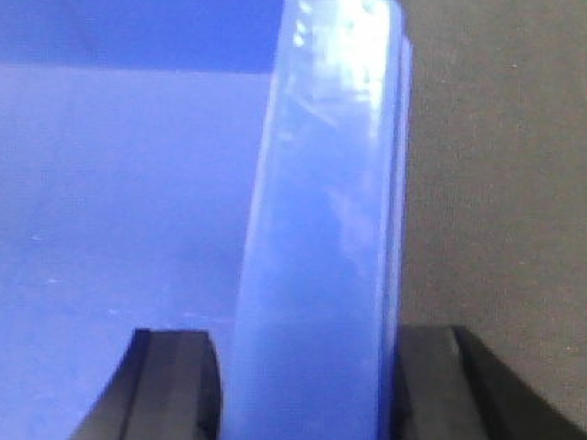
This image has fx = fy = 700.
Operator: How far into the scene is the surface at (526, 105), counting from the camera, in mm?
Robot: ~517 mm
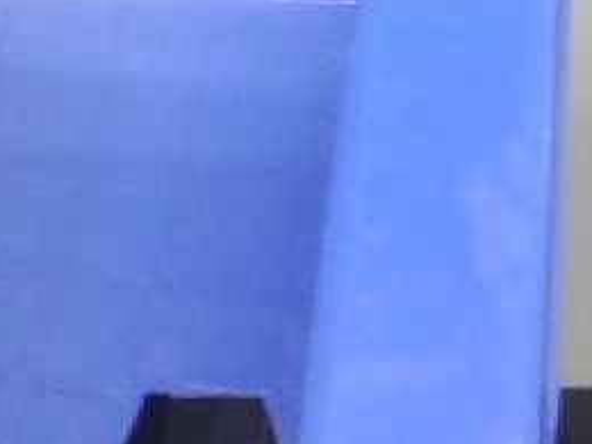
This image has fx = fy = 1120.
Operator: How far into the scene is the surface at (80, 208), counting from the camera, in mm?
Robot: ~306 mm
